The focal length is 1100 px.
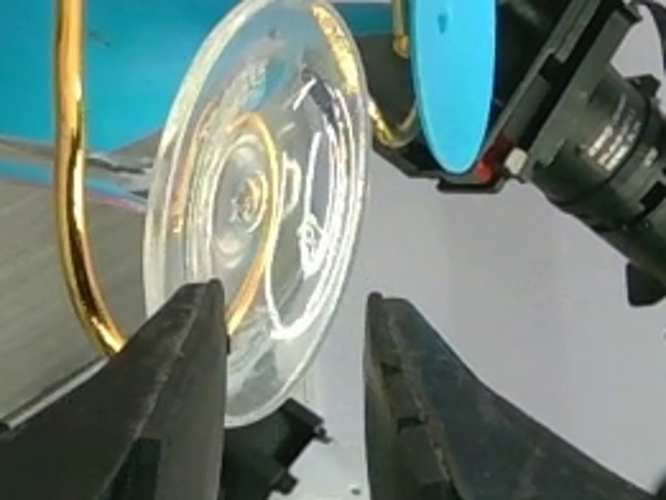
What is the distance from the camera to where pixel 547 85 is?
416 millimetres

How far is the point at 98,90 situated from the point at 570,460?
22.0 centimetres

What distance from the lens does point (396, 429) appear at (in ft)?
0.312

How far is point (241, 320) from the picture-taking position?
181mm

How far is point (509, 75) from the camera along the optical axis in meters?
0.408

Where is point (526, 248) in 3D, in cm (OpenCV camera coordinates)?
(15.1, -0.2, 86.8)

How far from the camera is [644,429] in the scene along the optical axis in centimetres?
87.1

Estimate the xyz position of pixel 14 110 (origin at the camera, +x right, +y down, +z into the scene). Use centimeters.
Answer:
(-8.4, -3.7, 28.5)

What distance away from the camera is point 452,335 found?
0.921 metres

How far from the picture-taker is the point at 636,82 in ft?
1.473

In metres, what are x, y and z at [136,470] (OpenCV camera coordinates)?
(-0.015, 0.016, 0.084)

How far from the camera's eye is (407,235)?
911mm

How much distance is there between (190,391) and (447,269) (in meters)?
0.800

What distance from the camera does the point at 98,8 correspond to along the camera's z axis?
10.94 inches
